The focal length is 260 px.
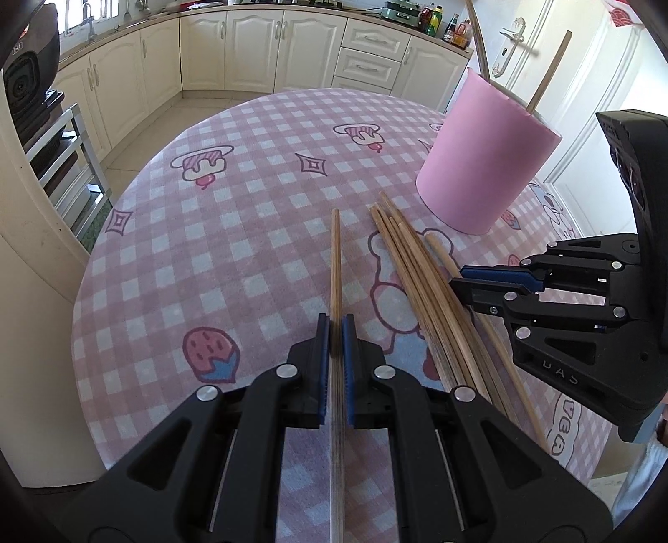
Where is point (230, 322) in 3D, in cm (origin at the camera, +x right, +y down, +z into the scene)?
(-5.2, 3.2, 11.7)

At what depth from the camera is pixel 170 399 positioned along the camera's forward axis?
0.088m

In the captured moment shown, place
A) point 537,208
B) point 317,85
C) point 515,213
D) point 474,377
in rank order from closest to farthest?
point 474,377 → point 515,213 → point 537,208 → point 317,85

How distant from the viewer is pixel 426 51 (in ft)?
3.788

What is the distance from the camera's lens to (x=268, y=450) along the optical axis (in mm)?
45

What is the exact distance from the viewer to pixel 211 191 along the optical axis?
0.159 metres

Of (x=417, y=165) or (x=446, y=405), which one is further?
(x=417, y=165)

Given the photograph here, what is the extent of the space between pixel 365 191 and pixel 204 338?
0.145 meters

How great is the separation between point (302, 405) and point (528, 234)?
0.872 feet

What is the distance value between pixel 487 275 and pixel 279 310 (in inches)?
4.85

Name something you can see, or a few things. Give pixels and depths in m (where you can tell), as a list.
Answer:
- round table (259, 176): 0.175 m
- pink checked cloth (175, 259): 0.127 m
- white door (585, 84)
- metal rack (71, 159)

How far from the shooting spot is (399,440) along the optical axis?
0.163ft

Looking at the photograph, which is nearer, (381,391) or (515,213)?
(381,391)

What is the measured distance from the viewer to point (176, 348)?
10.2 centimetres

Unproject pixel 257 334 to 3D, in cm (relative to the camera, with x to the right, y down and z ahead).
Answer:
(-3.8, 3.7, 11.7)

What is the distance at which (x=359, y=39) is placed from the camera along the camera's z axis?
1164mm

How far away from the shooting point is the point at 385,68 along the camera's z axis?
1.316 m

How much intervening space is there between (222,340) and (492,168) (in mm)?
183
